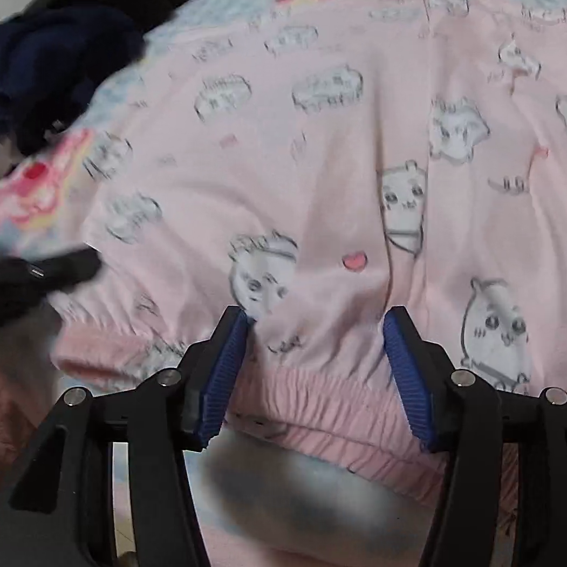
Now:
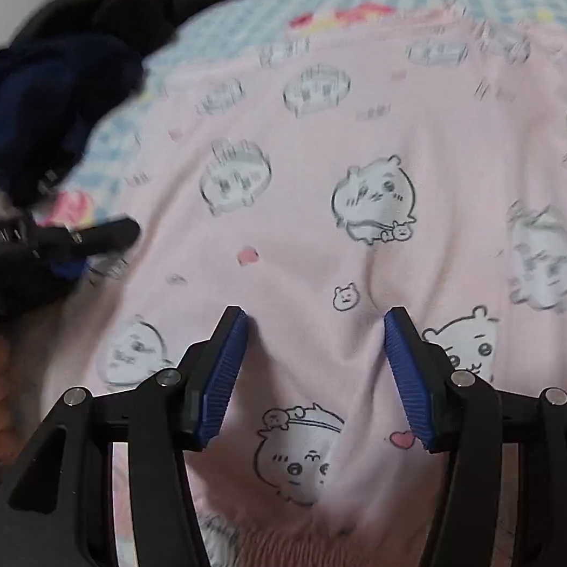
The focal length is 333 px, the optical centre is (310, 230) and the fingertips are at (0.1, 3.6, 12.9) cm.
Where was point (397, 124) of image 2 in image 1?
[351, 57]
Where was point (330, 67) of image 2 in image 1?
[303, 23]
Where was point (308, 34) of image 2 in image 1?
[290, 7]
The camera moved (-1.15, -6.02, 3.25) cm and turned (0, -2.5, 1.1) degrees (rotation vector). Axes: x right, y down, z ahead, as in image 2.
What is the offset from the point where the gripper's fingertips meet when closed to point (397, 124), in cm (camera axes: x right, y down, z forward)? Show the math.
In image 1: (351, 57)
Lens distortion: too large to triangulate
Depth by eye ≈ 16.1 cm
Right of the camera ≈ 4.4 cm
Down from the camera ≈ -5.4 cm
Offset = (right, down, depth) − fingertips = (4.4, -5.4, 16.1) − (0.1, 3.6, 12.9) = (4.3, -9.0, 3.2) cm
If I closed now, would that point be between the fingertips? no
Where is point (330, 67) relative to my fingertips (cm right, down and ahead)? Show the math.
In image 1: (303, 23)
Lens distortion: too large to triangulate
Depth by eye ≈ 21.3 cm
Right of the camera ≈ 1.4 cm
Down from the camera ≈ -11.5 cm
Offset = (right, down, depth) − fingertips = (1.4, -11.5, 21.3) − (0.1, 3.6, 12.9) = (1.3, -15.1, 8.4) cm
If I closed now, would that point be between the fingertips? no
